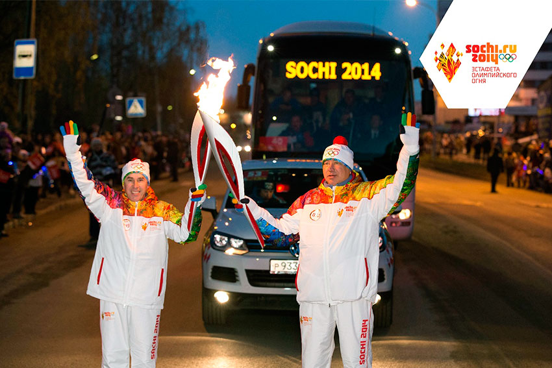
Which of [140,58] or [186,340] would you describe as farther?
[140,58]

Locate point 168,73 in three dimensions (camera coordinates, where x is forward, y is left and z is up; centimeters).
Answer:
(5291, 712, 732)

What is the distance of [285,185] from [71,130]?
3.84 meters

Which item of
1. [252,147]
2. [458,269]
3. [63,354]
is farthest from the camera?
[252,147]

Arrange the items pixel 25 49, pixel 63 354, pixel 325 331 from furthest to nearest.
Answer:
pixel 25 49
pixel 63 354
pixel 325 331

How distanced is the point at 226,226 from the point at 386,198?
9.82 feet

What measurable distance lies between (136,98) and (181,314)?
27127mm

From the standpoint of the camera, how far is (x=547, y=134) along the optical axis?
47.9m

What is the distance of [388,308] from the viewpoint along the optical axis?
7488 millimetres

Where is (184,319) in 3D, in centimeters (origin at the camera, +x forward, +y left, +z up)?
(792, 91, -135)

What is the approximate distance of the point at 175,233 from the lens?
16.6 feet

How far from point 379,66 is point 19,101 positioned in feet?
40.0

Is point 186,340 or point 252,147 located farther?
point 252,147

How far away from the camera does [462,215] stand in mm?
18578

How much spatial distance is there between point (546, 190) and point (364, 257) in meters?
22.7

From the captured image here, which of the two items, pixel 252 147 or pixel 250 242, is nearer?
pixel 250 242

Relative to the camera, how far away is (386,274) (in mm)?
7305

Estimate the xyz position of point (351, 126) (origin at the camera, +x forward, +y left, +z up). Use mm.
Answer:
(13117, -1232, 939)

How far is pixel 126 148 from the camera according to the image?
1067 inches

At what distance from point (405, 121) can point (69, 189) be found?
18495mm

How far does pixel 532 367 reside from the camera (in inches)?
243

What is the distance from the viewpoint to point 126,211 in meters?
5.08

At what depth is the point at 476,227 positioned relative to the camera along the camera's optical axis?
640 inches
